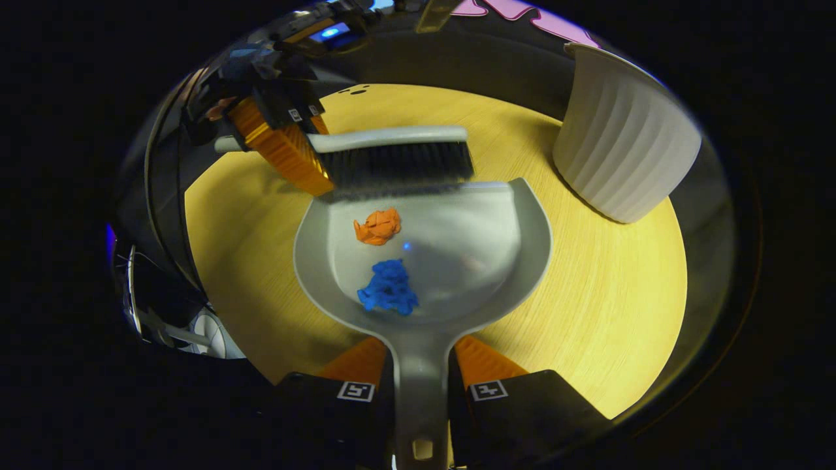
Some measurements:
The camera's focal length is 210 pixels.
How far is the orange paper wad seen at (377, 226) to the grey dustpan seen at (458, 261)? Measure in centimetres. ~7.1 cm
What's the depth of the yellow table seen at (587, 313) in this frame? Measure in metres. ~0.124 m
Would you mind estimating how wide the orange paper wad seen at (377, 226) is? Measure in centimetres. ~4.0 cm
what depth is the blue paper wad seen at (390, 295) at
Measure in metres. ~0.145 m
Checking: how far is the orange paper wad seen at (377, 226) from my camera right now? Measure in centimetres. ~16.7 cm
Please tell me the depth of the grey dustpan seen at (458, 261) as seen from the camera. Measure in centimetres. ~15.7 cm
